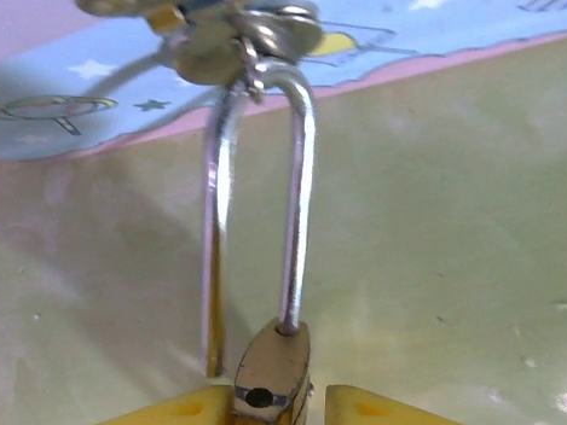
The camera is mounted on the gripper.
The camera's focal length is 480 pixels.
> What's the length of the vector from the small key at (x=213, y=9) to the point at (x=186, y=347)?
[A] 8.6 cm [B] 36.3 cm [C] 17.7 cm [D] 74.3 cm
A
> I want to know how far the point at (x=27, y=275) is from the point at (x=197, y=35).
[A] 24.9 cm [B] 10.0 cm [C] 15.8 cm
B
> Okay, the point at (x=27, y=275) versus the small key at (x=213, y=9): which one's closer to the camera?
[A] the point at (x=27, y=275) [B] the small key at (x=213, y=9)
B
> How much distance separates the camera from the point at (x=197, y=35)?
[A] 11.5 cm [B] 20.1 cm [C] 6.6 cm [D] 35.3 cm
C
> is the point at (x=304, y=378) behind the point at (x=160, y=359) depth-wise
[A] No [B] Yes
A
